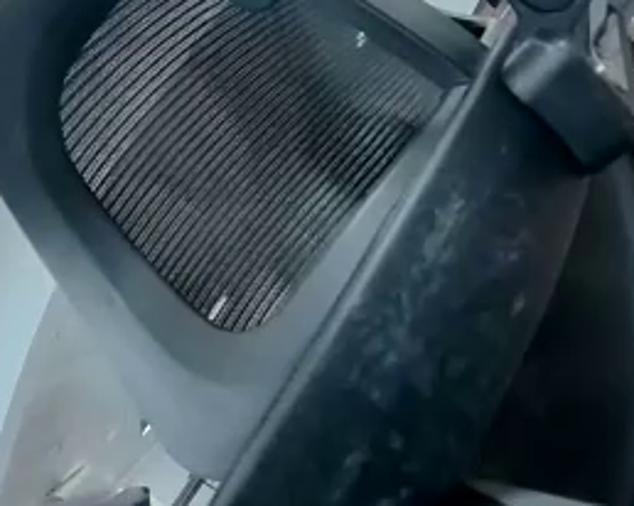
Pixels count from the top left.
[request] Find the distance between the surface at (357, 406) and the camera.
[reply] Looks like 7.9 centimeters.
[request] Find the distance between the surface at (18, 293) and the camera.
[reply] Looks like 163.0 centimeters.
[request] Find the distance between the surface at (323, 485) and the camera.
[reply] Looks like 7.4 centimeters.
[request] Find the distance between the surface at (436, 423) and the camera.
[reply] Looks like 8.3 centimeters.
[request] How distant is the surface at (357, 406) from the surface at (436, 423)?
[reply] Just about 2.1 centimeters.
